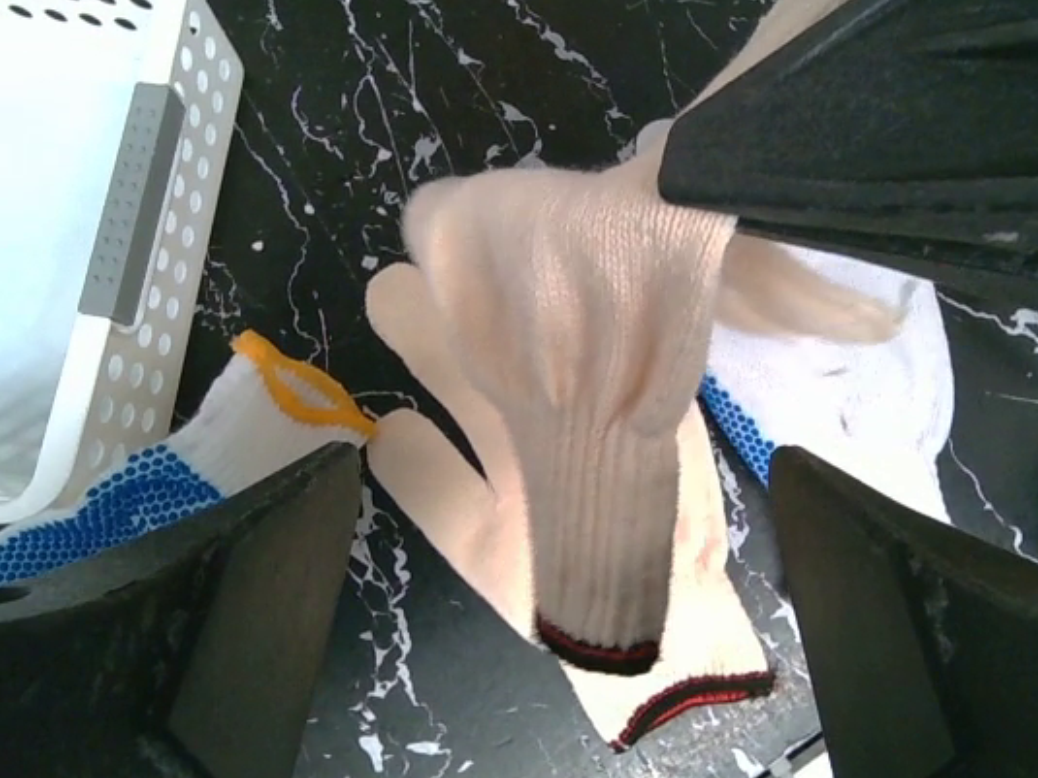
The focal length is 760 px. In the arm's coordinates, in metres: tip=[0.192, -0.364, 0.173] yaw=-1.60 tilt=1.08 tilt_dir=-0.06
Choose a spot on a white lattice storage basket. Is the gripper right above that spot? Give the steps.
White lattice storage basket: pixel (101, 68)
Where the gripper would land: (563, 463)
Gap right in the image ≈ -0.197 m
Gap up in the image ≈ 0.183 m
Image right, in the arm's axes = (cos(yaw), sin(yaw)) = (cos(-1.60), sin(-1.60)) = (-0.029, -1.000)
Image up, in the arm's axes = (-sin(yaw), cos(yaw)) = (1.000, -0.029)
Move = gap right · image right + gap up · image up = -0.197 · (-0.029, -1.000) + 0.183 · (1.000, -0.029) = (0.189, 0.192) m
Target = tip + move = (0.192, -0.364) + (0.189, 0.192) = (0.381, -0.172) m
Distance to move = √(0.189² + 0.192²) = 0.269 m
Lined up (within 0.02 m)? 0.269 ≥ 0.02, so no
